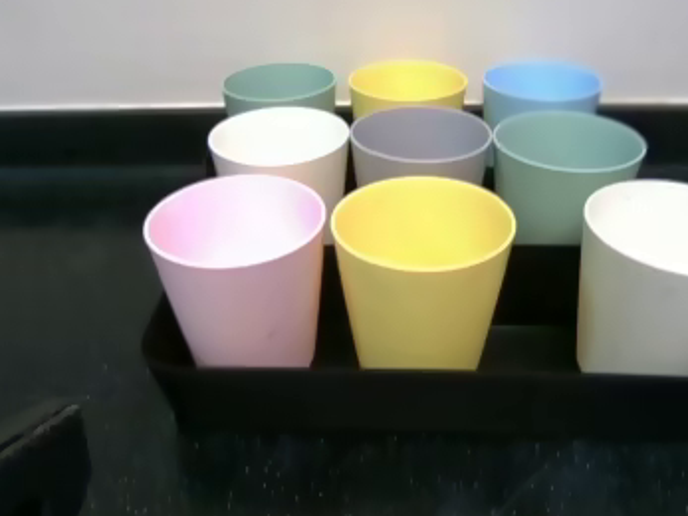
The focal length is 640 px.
Prompt: Locate a yellow cup and estimate the distance from the camera (centimeters).
Response: (421, 272), 23.7 cm

Prompt: Where in the image can you see the black tray?
Response: (455, 403)

